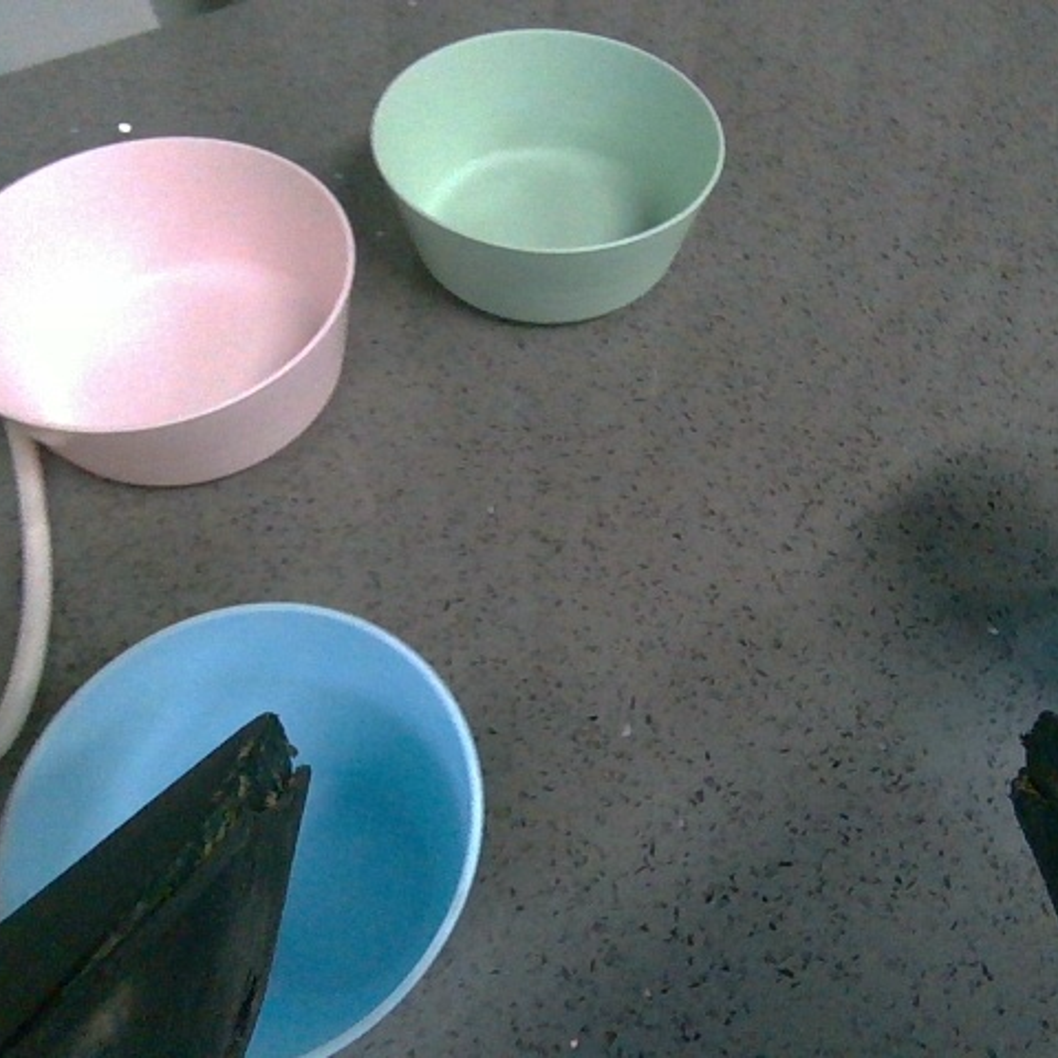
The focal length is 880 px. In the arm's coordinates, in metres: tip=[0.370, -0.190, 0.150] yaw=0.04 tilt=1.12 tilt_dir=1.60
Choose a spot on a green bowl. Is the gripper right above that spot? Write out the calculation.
Green bowl: pixel (547, 159)
Spot straight below the gripper: (570, 937)
Offset right in the image ~ -0.014 m
Offset up in the image ~ 0.286 m
Image right, in the arm's axes = (cos(yaw), sin(yaw)) = (cos(0.04), sin(0.04)) = (0.999, 0.040)
Image up, in the arm's axes = (-sin(yaw), cos(yaw)) = (-0.040, 0.999)
Move = offset right * image right + offset up * image up = -0.014 * (0.999, 0.040) + 0.286 * (-0.040, 0.999) = (-0.025, 0.285) m
Goal = tip + move = (0.370, -0.190) + (-0.025, 0.285) = (0.345, 0.095) m
Distance to move = sqrt((-0.025)**2 + 0.285**2) = 0.286 m
Lined up (within 0.02 m)? 0.286 >= 0.02, so no
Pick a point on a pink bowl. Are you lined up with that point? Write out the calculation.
Pink bowl: pixel (139, 303)
Spot straight below the gripper: (570, 937)
Offset right in the image ~ -0.153 m
Offset up in the image ~ 0.198 m
Image right, in the arm's axes = (cos(yaw), sin(yaw)) = (cos(0.04), sin(0.04)) = (0.999, 0.040)
Image up, in the arm's axes = (-sin(yaw), cos(yaw)) = (-0.040, 0.999)
Move = offset right * image right + offset up * image up = -0.153 * (0.999, 0.040) + 0.198 * (-0.040, 0.999) = (-0.161, 0.192) m
Goal = tip + move = (0.370, -0.190) + (-0.161, 0.192) = (0.209, 0.002) m
Distance to move = sqrt((-0.161)**2 + 0.192**2) = 0.251 m
Lined up (within 0.02 m)? 0.251 >= 0.02, so no
